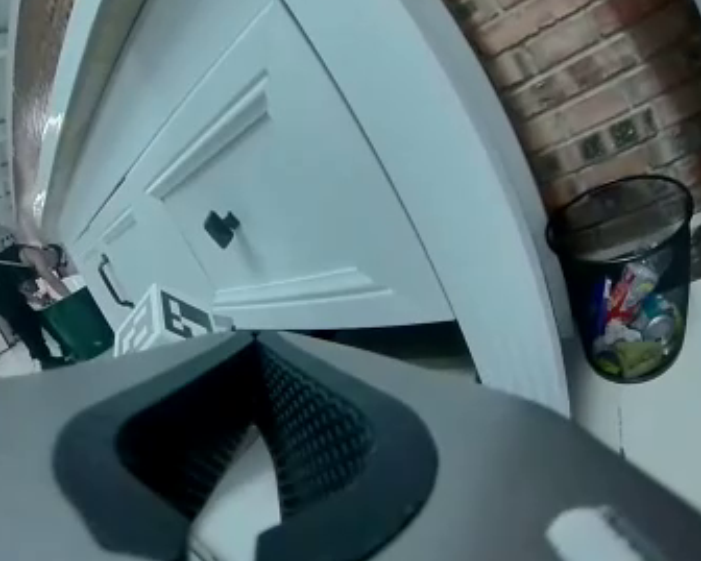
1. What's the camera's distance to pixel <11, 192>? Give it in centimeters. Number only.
298.3
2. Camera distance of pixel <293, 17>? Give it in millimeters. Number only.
129
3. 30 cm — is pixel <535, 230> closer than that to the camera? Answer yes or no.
no
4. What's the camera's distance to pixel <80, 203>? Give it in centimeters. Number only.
43.5
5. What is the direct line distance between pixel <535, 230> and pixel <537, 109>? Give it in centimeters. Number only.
20.9
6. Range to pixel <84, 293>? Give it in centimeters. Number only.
191.4
